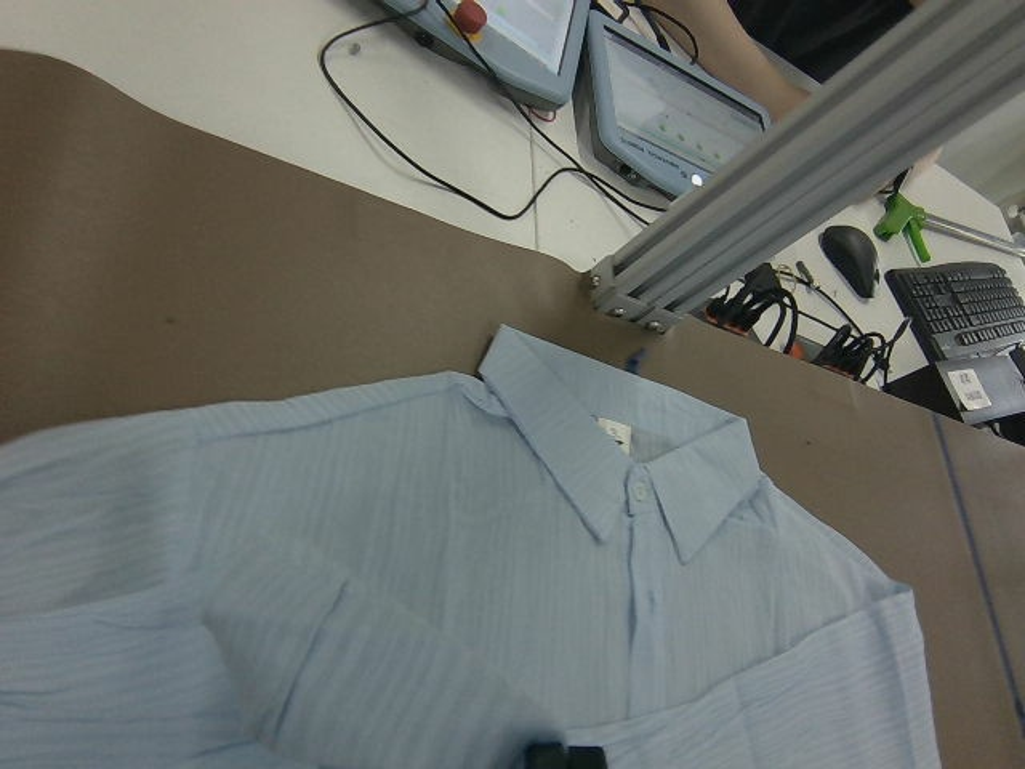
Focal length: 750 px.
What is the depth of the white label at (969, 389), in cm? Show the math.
Physical size ≈ 4.9 cm
Edge pixels: (960, 370), (978, 407)
Apparent size = sqrt((978 - 960)^2 + (407 - 370)^2) = 41 px
Depth = focal length * physical size / apparent size = 750 * 4.9 / 41 = 89.6 cm
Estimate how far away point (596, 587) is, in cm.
41.0
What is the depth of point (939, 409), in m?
0.864
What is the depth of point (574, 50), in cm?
77.4
